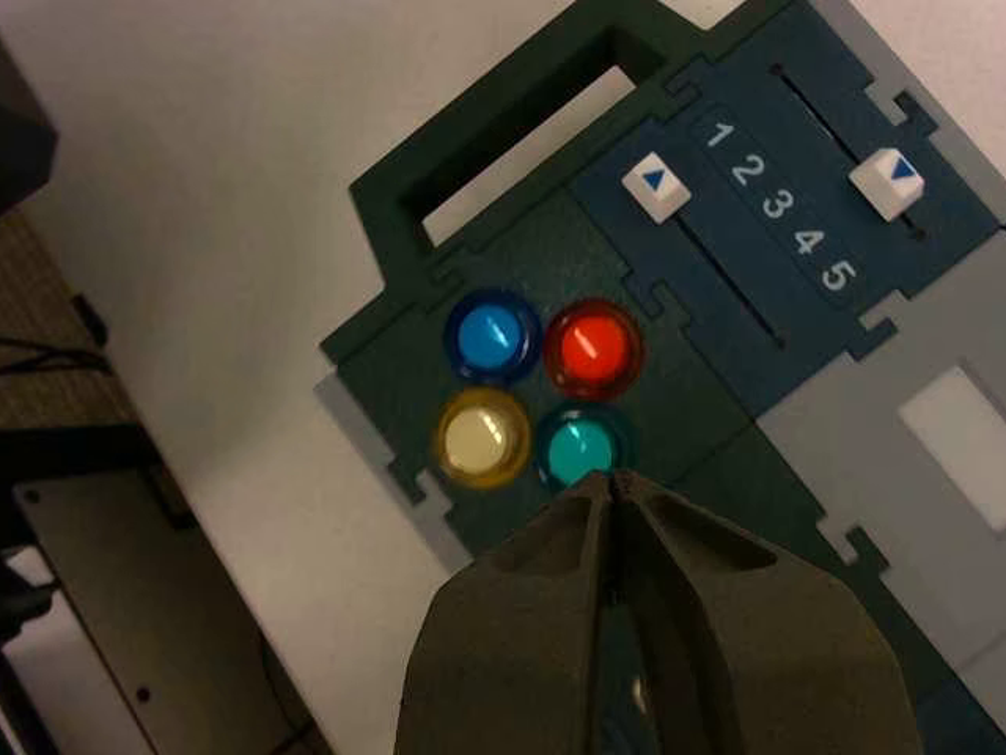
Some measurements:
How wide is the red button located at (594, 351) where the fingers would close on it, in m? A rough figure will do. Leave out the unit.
0.03
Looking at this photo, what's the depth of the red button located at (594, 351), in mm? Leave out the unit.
213
